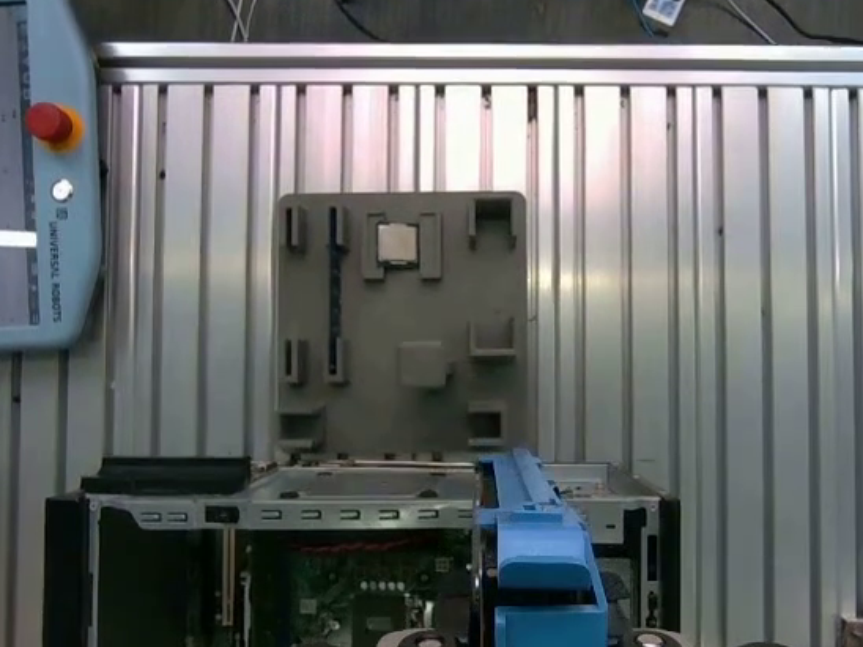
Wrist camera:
**Question:** If a waterline drawn on the image rose steadily from its bottom edge, which of the small square chip at pixel [400, 244] or the disk would it reach first?
**Answer:** the disk

**Question:** A guess about which side of the small square chip at pixel [400, 244] the disk is on turned out incorrect. Which side was guessed, left or right?
**Answer:** left

**Question:** If you rotated the image a half turn, which side of the disk would the small square chip at pixel [400, 244] be on, left or right?
**Answer:** right

